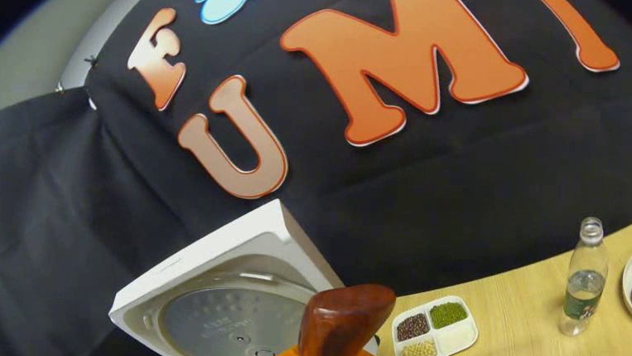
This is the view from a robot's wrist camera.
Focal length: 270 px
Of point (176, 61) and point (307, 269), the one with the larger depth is point (176, 61).
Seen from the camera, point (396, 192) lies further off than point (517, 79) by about 0.168 m.
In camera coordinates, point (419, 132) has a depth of 0.425 m.
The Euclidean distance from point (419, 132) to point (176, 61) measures 0.560 m.
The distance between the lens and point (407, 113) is 0.420 m.
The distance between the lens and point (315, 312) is 0.074 m.
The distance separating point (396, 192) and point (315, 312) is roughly 0.438 m.
